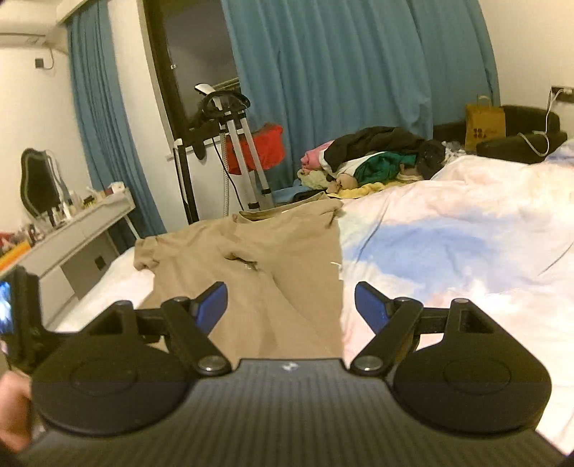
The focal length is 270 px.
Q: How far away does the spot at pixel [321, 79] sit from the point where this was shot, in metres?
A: The camera is 1.44 meters from the spot at pixel [321, 79].
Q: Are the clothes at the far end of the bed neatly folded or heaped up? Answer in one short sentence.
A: They are heaped up in a loose pile.
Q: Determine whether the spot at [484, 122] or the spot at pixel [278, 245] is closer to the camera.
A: Pretty sure it's the spot at pixel [278, 245].
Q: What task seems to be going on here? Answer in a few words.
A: Handling clothes on a bed
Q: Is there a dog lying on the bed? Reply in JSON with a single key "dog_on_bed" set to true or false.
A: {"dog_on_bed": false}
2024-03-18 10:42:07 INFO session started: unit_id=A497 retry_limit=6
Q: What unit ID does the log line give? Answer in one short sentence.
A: The unit ID in the log line is A497.
